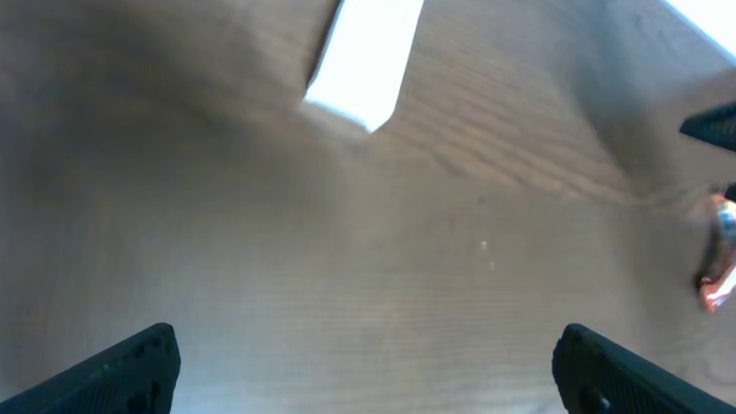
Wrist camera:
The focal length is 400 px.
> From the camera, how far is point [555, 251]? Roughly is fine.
368 millimeters
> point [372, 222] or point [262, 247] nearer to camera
point [262, 247]
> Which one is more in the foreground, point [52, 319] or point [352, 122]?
point [52, 319]
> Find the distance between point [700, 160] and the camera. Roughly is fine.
616 millimeters
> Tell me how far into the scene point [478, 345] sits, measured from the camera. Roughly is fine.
298 millimeters
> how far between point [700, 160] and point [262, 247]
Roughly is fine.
703 millimeters
